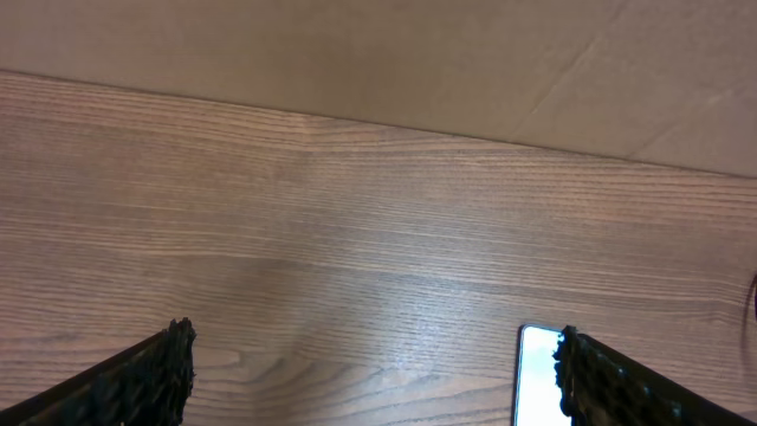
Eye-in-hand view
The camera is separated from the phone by 36.1 centimetres.
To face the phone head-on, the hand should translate 15.2 centimetres right and 24.2 centimetres down.
